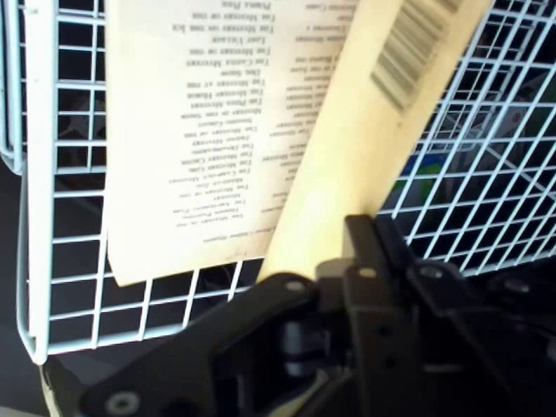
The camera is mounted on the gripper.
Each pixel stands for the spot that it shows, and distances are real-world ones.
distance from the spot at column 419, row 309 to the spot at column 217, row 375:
2.0 inches
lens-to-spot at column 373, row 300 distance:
4.5 inches
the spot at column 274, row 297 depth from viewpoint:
4.6 inches
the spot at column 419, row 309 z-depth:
4.7 inches
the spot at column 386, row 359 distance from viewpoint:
3.5 inches
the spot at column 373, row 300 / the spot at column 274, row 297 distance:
0.9 inches
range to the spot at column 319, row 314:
4.8 inches
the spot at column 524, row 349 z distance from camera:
3.7 inches
